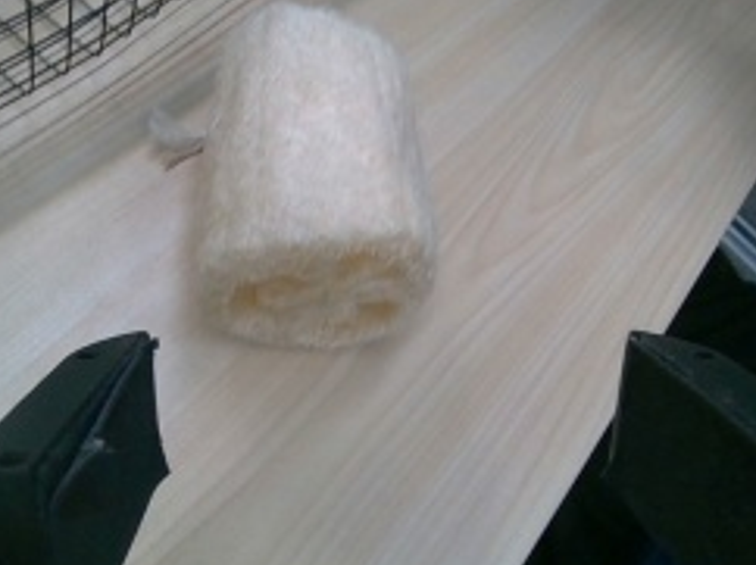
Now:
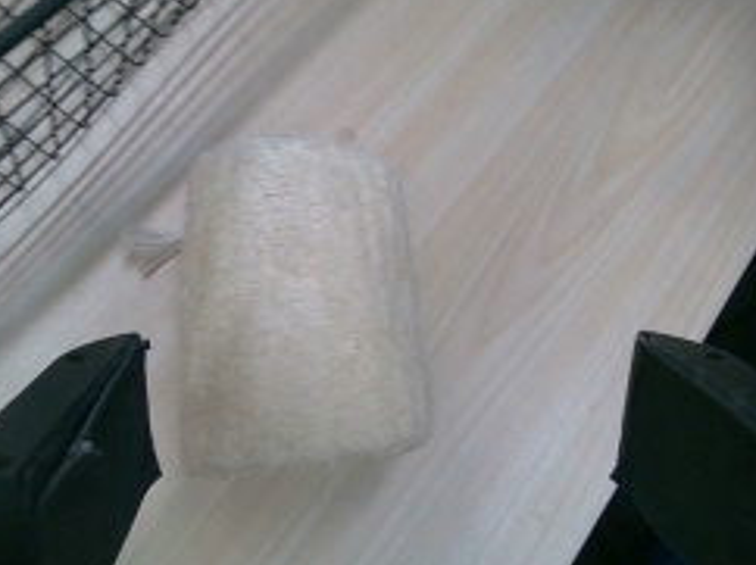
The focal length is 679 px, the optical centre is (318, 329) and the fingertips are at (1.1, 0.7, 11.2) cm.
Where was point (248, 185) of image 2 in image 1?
[278, 34]
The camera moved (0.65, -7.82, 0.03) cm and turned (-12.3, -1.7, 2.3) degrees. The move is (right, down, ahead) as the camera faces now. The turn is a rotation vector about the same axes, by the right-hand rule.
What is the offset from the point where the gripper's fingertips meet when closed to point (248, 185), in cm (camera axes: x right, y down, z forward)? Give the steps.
In image 1: (278, 34)
Lens distortion: small
Without the rotation = (278, 34) rotated by (12.3, 1.7, -2.3) degrees = (278, -158)
Disparity in y = -158 - 185 = -343 px
Pixels from centre = -158 - 329 = -487 px
Depth = (focal length × move down - pixels from centre × move ahead) / disparity = (679 × (-7.82) - (-487) × 0.03) / (-343) = (-5309.78 - (-14.61)) / (-343) = -5295.17 / (-343) = 15.4 cm
Right of the camera = (x - centre x) × depth / focal length = (248 - 318) × 15.4 / 679 = -1.6 cm
Down from the camera = (y - centre y) × depth / focal length = (185 - 329) × 15.4 / 679 = -3.3 cm
Offset = (right, down, depth) - fingertips = (-1.6, -3.3, 15.4) - (1.1, 0.7, 11.2) = (-2.7, -4.0, 4.2) cm
If I closed now, would that point be between the fingertips? no
